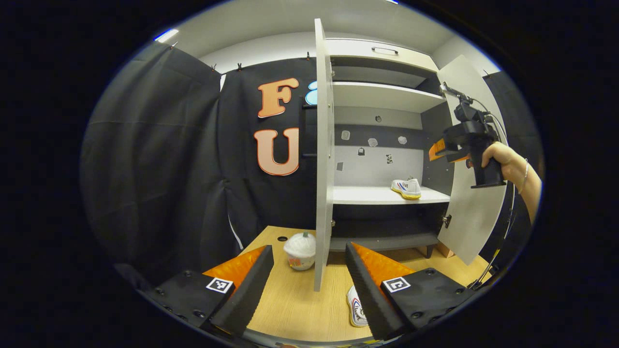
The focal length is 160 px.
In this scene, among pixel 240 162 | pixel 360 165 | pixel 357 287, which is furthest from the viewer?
pixel 240 162

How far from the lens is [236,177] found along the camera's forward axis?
0.93m

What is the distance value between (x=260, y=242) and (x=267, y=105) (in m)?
0.90

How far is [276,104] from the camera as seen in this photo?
840mm

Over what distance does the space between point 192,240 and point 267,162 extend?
68.2cm

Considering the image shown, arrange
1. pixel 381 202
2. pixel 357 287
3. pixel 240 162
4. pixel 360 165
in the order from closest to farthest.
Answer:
pixel 357 287, pixel 381 202, pixel 360 165, pixel 240 162

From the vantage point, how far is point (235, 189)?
0.93 m

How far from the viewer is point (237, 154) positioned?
92.3 centimetres

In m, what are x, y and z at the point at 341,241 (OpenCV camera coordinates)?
(0.120, 0.280, 0.524)

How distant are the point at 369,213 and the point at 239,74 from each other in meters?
1.40

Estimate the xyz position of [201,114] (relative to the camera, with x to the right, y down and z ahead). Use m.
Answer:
(-0.681, -0.440, 0.736)

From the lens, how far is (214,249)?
0.72 metres

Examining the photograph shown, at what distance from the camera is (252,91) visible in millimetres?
859

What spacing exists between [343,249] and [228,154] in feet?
2.99

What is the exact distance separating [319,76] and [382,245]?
0.60 m

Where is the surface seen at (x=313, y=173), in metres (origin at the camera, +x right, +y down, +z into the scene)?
(0.021, -0.015, 0.838)

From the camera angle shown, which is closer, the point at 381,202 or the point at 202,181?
the point at 381,202

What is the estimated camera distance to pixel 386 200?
44.7cm

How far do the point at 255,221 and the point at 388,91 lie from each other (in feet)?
3.61

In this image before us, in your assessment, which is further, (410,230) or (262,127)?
(262,127)

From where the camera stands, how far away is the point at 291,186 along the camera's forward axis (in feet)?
2.86

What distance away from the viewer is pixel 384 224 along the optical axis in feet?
2.09
